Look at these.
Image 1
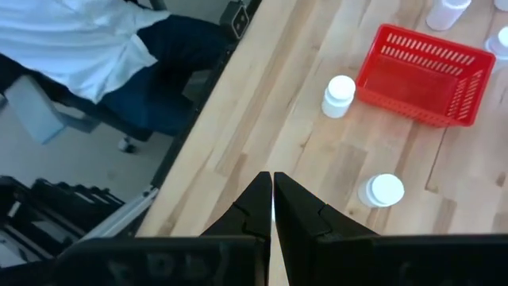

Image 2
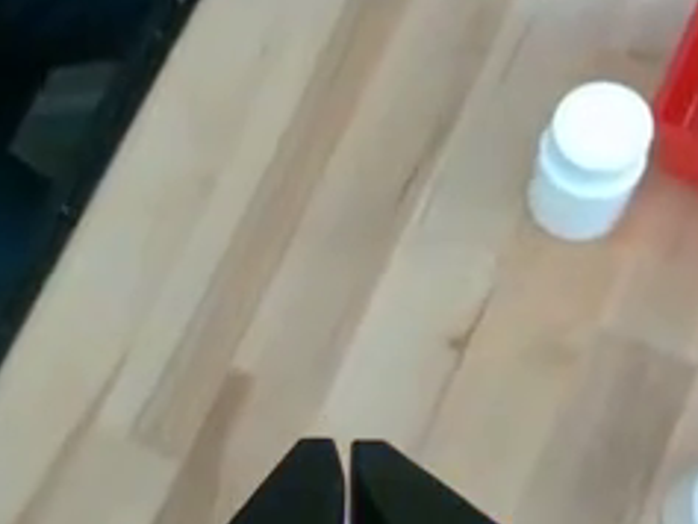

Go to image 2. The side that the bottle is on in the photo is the right.
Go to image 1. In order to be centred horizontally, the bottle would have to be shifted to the left.
